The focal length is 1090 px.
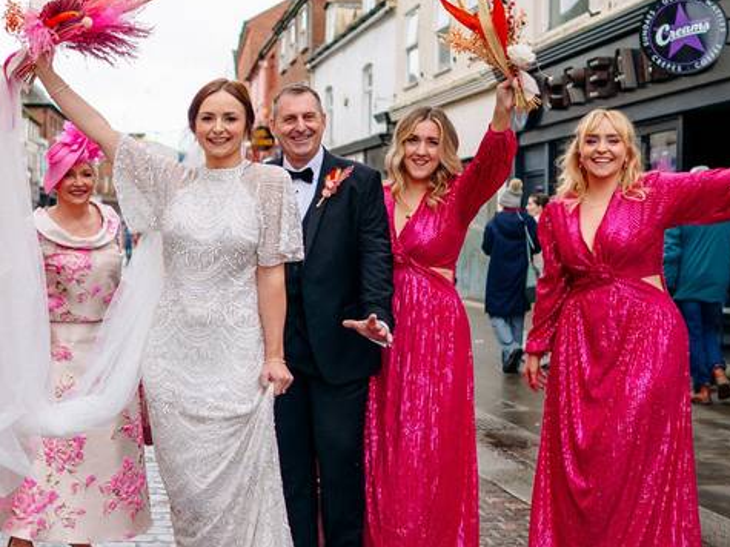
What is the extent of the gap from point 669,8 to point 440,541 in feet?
29.4

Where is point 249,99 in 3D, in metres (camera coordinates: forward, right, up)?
(3.76, -0.40, 0.60)

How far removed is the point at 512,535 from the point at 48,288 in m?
2.60

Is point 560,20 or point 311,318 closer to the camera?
point 311,318

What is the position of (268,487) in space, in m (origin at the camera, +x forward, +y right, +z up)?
(3.74, -0.33, -0.74)

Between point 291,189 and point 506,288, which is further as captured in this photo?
point 506,288

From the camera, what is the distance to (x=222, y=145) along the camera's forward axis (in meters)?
3.73

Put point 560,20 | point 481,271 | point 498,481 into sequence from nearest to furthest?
point 498,481 → point 560,20 → point 481,271

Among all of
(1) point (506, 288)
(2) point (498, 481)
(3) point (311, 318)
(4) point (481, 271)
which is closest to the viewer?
(3) point (311, 318)

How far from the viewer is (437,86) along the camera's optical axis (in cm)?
2176

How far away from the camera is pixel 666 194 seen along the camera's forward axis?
14.3 feet

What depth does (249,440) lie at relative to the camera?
3642 millimetres

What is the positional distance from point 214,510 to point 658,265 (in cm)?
200

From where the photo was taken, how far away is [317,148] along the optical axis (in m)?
4.50

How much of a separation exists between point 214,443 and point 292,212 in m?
0.83

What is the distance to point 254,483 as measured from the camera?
145 inches

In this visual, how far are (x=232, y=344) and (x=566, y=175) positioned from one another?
1679 mm

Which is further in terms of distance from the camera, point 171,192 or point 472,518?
point 472,518

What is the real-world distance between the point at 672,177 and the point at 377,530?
5.95ft

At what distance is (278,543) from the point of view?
3745 millimetres

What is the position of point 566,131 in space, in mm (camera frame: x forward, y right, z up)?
(16515, 2907, 2071)

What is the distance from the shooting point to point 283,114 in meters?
4.46

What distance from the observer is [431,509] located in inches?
176
